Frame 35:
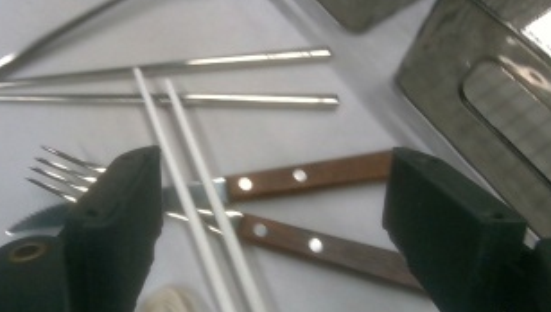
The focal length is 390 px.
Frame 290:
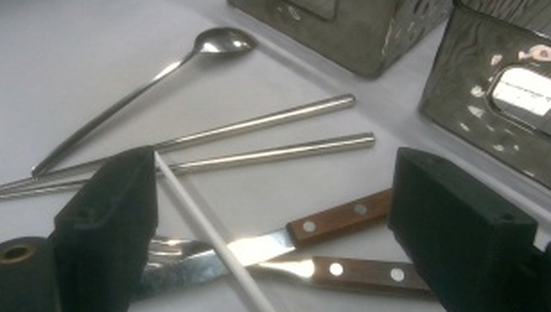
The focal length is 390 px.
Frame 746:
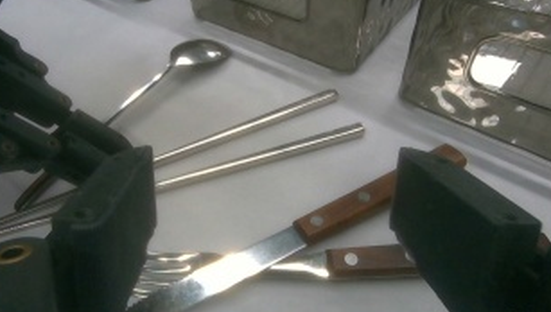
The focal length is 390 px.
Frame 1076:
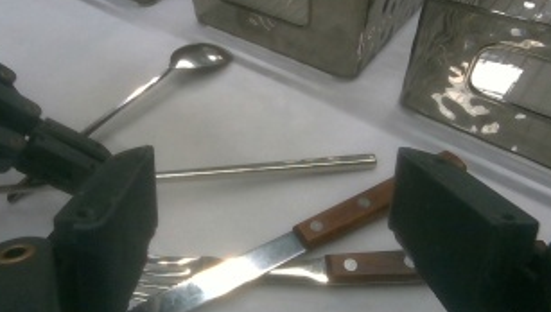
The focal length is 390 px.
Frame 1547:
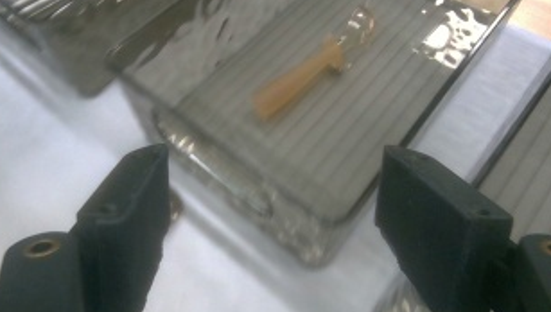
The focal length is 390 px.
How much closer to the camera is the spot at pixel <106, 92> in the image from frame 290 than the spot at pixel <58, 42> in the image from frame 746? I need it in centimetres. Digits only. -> 4.5
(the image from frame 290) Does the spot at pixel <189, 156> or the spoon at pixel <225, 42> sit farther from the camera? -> spoon at pixel <225, 42>
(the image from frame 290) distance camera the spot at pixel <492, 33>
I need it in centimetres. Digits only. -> 18.3
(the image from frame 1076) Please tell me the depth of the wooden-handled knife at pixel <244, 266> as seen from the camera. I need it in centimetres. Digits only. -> 18.3
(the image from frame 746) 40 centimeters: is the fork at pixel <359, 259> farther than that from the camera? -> No.
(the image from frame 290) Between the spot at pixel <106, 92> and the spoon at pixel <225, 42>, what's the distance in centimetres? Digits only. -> 9.3
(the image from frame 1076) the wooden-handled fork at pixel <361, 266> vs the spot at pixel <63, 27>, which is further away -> spot at pixel <63, 27>
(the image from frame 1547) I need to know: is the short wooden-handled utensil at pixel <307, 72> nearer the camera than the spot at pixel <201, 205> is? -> No.
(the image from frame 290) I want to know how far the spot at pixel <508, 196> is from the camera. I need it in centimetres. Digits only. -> 21.5
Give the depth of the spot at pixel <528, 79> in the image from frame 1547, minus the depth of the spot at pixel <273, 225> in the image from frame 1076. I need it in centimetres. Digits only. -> 9.1
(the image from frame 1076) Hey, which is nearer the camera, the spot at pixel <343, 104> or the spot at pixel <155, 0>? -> spot at pixel <343, 104>
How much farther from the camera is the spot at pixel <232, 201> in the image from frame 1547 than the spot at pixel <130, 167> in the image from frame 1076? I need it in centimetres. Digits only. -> 14.8
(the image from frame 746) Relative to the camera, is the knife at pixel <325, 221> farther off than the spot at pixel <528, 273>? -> Yes.
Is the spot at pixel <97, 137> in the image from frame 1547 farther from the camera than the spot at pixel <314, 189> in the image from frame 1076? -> Yes.
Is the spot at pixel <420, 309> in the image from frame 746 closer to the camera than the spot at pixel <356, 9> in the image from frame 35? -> Yes.
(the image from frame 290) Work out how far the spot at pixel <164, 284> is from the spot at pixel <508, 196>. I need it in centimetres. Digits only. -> 18.1
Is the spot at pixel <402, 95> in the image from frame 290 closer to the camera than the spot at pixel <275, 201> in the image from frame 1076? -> No.
